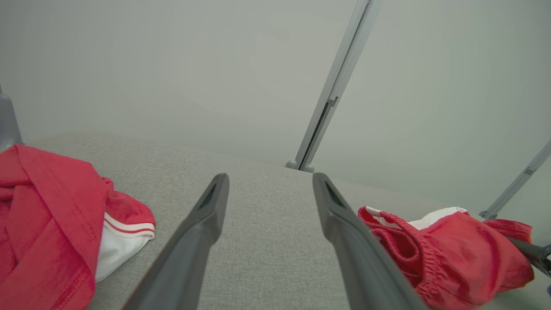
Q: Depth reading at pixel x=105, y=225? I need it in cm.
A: It's 17.2 centimeters away.
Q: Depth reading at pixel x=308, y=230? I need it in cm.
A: It's 28.5 centimeters away.
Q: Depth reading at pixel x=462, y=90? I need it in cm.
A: It's 70.9 centimeters away.
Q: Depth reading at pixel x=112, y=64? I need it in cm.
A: It's 59.2 centimeters away.
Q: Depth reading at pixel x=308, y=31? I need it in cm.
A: It's 59.7 centimeters away.
